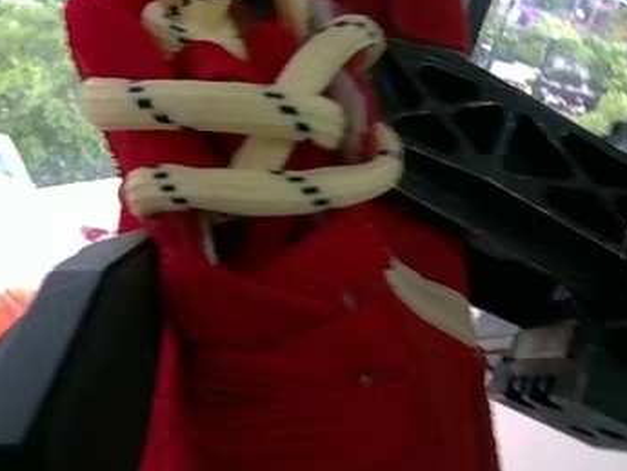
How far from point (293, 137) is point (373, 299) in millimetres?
24

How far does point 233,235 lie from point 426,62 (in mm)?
45

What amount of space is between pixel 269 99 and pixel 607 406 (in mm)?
73

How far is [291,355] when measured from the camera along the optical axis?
0.304ft

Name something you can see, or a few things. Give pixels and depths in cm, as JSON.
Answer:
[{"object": "raised red shoe", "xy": [289, 322], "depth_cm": 9.2}]

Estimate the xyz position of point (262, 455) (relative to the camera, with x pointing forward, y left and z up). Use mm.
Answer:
(93, 7, -28)

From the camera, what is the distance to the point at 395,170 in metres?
0.100

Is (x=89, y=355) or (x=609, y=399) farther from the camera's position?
(x=609, y=399)

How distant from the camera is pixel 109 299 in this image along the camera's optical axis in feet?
0.257

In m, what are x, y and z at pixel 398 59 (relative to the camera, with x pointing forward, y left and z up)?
(0.116, -0.014, 0.029)

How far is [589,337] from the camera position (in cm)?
11.7

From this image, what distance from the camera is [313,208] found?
0.095m

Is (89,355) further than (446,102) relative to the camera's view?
No

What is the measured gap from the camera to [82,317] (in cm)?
7.3

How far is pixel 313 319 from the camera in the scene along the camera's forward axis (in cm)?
9.3

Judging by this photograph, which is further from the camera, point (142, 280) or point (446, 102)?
point (446, 102)

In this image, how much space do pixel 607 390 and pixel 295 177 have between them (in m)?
0.063

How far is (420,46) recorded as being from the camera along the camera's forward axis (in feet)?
0.391
